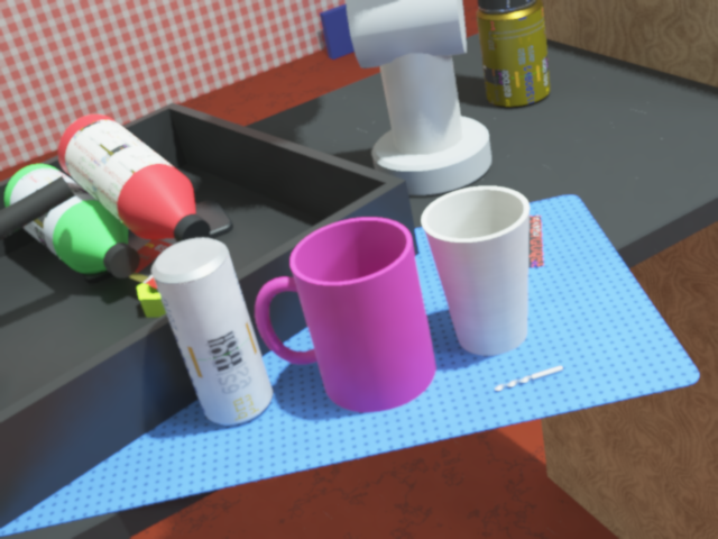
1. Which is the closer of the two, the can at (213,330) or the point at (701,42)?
The can at (213,330).
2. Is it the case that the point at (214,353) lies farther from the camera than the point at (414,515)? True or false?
False.
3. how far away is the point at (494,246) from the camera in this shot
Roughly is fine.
Approximately 62 cm.
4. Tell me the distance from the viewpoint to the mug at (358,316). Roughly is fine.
Approximately 60 cm.
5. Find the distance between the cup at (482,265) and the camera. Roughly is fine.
Approximately 62 cm.
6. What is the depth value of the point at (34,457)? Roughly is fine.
Approximately 62 cm.
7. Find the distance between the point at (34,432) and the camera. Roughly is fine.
Approximately 62 cm.
